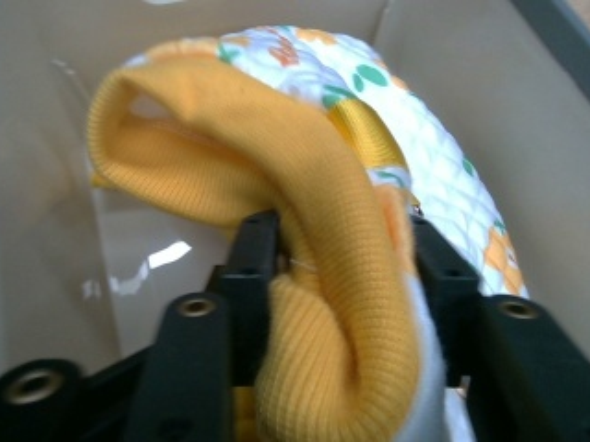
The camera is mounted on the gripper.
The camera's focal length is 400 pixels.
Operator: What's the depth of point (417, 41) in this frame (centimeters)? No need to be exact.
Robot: 21
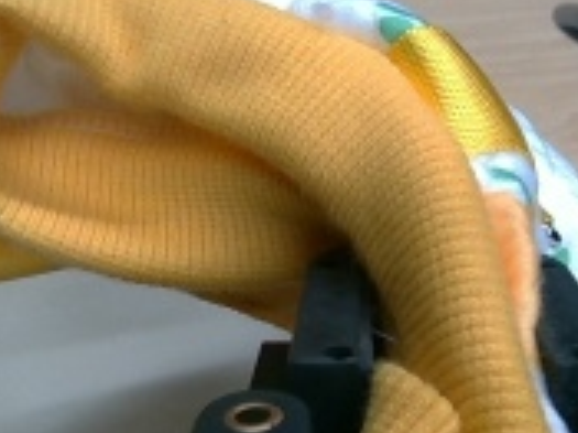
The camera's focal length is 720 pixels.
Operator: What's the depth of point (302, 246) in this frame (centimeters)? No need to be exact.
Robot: 10
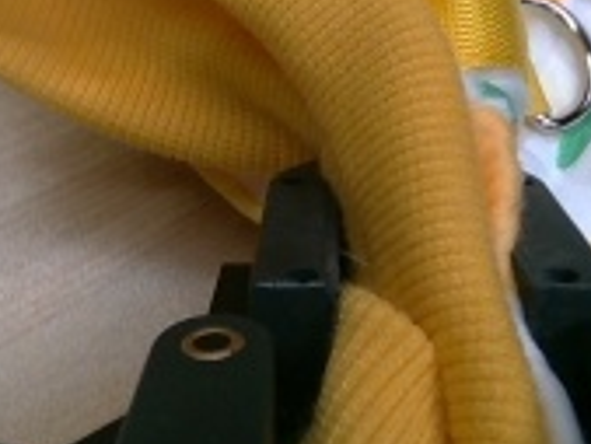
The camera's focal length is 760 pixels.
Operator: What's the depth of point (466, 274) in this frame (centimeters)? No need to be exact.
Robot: 7
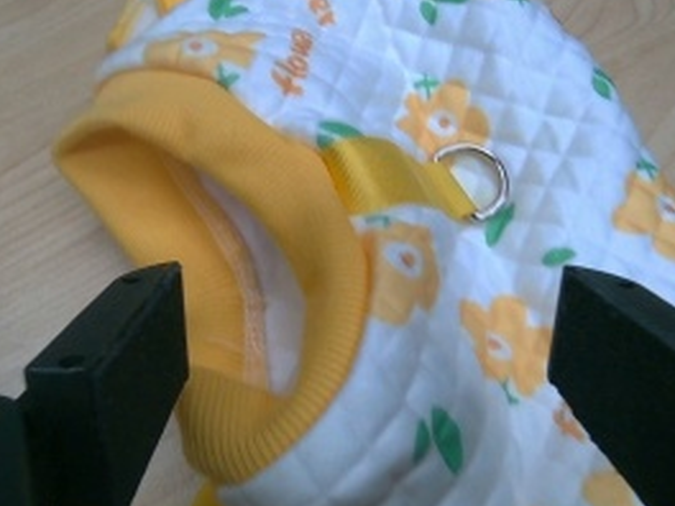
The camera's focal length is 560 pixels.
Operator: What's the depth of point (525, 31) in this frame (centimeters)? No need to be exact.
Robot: 17
